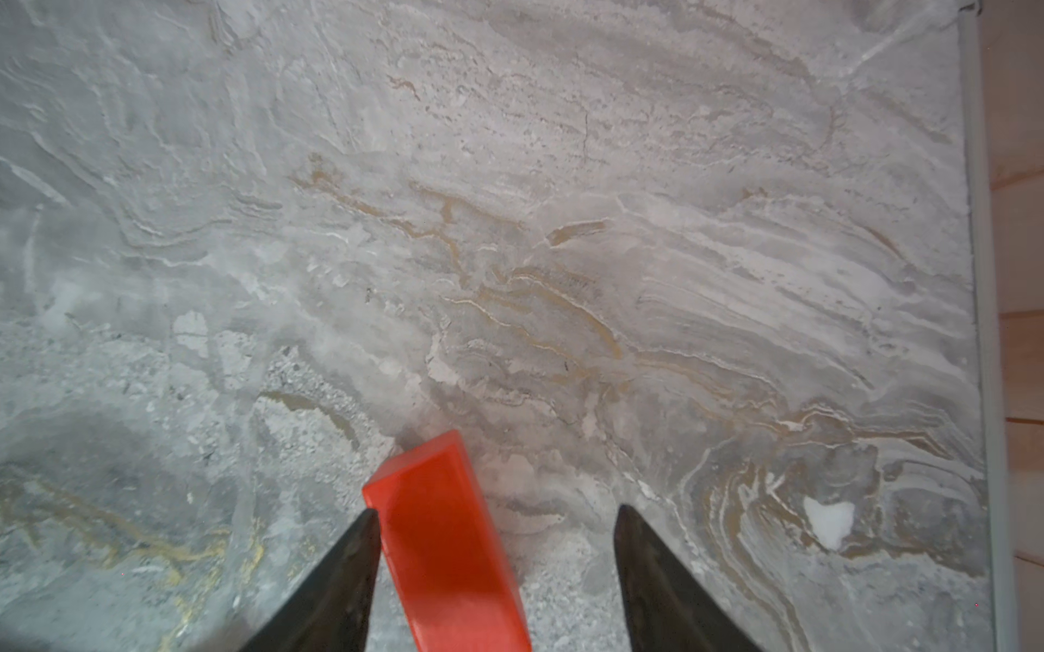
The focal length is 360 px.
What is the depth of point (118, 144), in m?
0.140
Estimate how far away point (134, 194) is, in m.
0.138
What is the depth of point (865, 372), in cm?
15.2
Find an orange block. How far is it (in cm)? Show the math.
Pixel: (440, 541)
Endpoints: (392, 577), (498, 538)
Size in the image = sqrt((498 - 392)**2 + (577 - 538)**2) = 113 px
Real size ~ 3.3 cm
Depth = focal length * real size / size in the image = 360 * 3.3 / 113 = 10.5 cm
